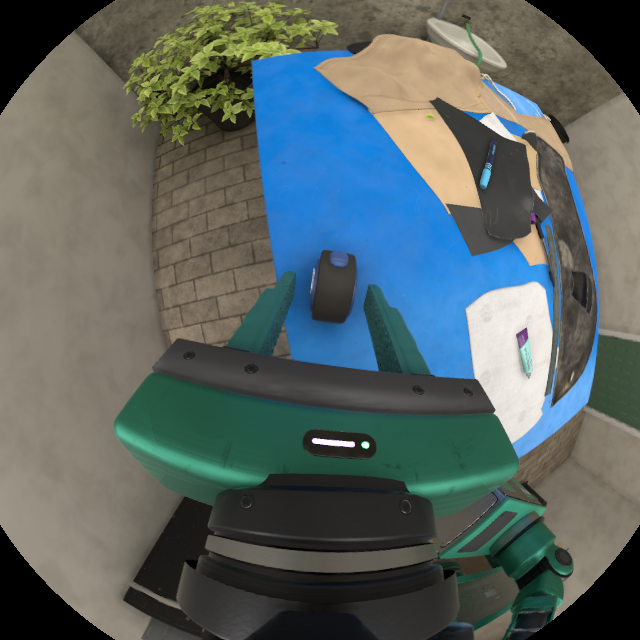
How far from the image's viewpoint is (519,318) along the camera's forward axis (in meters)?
0.259

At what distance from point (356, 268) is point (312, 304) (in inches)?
2.00

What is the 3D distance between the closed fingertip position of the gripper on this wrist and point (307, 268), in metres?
0.059

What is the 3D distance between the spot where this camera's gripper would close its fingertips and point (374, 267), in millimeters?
76

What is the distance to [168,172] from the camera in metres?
0.891

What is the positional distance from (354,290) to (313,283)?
0.116 ft

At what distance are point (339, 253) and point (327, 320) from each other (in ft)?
0.202

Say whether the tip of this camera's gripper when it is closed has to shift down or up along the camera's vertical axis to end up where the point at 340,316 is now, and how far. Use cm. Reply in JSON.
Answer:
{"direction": "down", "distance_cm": 2.4}

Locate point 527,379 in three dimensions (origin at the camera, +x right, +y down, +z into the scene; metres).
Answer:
(0.356, 0.102, 0.269)

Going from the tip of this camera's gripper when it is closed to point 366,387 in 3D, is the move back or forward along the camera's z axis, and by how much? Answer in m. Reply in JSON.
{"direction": "back", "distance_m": 0.133}

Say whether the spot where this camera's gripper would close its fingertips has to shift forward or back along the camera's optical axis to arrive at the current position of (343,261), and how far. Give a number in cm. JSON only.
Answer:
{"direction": "back", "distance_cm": 2.1}

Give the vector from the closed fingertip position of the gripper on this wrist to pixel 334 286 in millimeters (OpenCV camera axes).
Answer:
(2, 0, -20)

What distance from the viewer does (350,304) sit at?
19.4 cm

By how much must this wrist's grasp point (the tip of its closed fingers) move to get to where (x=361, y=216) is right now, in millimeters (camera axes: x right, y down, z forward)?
(39, -93, 39)

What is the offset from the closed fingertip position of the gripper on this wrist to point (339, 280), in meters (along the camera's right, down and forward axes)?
(0.006, -0.005, -0.020)

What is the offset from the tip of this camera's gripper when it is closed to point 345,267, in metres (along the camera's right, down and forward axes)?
(0.012, -0.017, -0.019)

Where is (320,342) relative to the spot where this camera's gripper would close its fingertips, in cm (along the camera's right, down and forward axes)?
(-0.9, 5.3, 5.2)

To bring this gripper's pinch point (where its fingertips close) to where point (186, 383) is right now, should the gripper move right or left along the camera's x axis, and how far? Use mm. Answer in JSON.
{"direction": "left", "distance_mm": 51}

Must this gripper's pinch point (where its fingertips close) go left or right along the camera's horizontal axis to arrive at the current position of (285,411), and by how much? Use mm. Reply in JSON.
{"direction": "left", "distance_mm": 19}

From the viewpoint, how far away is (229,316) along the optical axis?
0.973 m
